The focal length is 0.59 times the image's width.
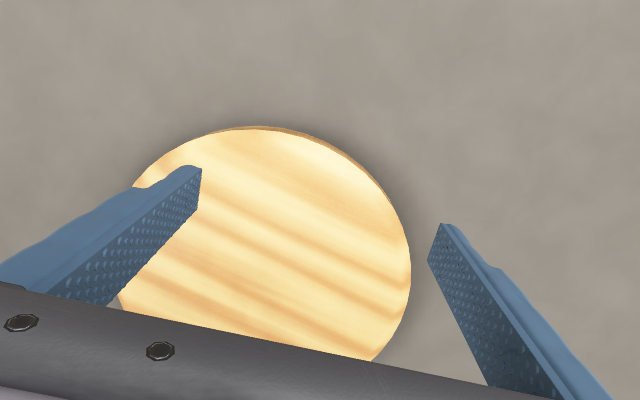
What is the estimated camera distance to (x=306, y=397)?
0.065m

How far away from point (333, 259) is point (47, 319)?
0.928 feet

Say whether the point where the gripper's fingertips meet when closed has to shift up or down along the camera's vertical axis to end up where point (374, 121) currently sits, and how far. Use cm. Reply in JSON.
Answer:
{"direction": "up", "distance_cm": 7.6}

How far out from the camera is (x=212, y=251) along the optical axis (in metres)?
0.344

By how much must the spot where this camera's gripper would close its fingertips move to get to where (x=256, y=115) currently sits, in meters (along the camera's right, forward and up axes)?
(-0.054, 0.124, 0.081)

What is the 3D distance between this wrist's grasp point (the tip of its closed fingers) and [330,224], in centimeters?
12.5

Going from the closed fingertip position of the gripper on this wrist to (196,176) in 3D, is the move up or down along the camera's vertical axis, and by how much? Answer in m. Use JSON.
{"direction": "up", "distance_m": 0.020}

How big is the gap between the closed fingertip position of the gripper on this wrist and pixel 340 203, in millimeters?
119

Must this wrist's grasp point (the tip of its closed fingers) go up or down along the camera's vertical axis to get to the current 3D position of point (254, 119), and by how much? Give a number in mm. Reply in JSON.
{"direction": "up", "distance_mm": 78}

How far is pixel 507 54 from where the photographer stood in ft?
1.015

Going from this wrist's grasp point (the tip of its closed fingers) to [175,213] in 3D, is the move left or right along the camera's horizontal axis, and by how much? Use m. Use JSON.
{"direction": "left", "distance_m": 0.064}

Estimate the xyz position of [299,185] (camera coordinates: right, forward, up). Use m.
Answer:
(-0.017, 0.322, 0.012)

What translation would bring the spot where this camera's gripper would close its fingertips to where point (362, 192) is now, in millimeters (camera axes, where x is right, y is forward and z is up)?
(36, 114, 15)

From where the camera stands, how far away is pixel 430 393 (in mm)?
73

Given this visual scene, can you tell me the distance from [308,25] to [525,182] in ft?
0.760

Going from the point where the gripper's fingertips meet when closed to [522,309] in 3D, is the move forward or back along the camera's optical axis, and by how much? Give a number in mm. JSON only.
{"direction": "back", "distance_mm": 74}

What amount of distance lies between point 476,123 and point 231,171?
21.1cm

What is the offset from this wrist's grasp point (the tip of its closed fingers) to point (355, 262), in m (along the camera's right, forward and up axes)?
(0.033, 0.135, -0.047)

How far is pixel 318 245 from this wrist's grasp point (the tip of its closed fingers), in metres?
0.134

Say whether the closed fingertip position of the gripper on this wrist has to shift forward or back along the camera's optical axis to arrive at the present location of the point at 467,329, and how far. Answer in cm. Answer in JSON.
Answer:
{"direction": "back", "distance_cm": 5.6}
